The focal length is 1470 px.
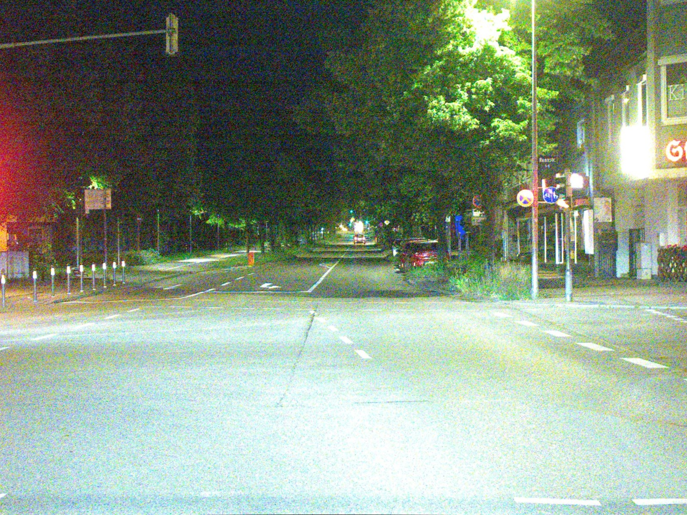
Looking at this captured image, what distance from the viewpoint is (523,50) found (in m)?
41.0

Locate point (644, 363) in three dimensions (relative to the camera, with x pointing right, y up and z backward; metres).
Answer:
(3.75, -1.32, -18.43)

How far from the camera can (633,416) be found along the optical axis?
42.5 ft

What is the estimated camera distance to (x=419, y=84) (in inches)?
1610

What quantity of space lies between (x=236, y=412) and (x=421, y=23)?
2844cm

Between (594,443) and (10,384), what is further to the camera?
(10,384)

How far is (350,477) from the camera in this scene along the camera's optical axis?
931 cm

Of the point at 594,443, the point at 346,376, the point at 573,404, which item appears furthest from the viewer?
the point at 346,376

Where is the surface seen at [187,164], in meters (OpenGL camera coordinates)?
(-7.46, 4.43, -70.17)

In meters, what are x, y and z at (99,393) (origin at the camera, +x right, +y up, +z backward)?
(-2.36, -1.30, -14.18)

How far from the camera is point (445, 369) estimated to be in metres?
17.4

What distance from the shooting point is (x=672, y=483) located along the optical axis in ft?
30.5

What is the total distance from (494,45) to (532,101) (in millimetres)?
1987

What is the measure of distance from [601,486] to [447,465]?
120cm

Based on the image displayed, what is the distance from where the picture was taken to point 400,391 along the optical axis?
14.6m

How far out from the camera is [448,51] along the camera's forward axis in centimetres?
3920

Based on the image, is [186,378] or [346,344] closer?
[186,378]

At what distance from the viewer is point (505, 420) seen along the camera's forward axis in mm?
12410

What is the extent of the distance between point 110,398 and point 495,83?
26.2 meters

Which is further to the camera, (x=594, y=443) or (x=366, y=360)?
(x=366, y=360)

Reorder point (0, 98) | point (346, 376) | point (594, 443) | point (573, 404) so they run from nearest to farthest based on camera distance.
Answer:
1. point (594, 443)
2. point (573, 404)
3. point (346, 376)
4. point (0, 98)

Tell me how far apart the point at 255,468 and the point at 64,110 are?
49028 mm

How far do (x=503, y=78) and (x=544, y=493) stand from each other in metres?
30.5
